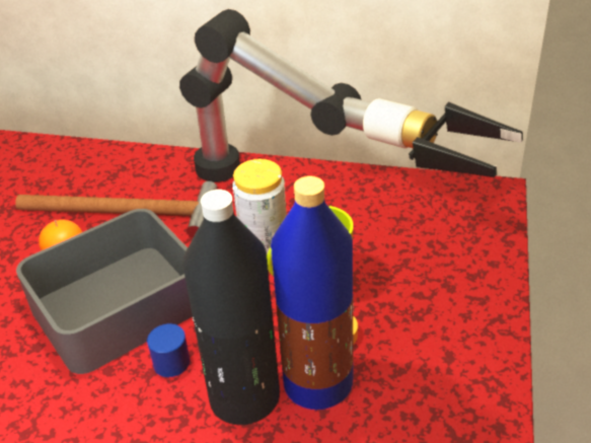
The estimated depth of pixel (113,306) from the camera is 1079 millimetres.
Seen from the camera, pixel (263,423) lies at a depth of 924 millimetres.
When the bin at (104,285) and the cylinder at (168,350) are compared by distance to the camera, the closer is the cylinder.
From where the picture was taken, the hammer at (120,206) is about 1219 millimetres away.
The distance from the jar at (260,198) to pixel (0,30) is 803 millimetres.
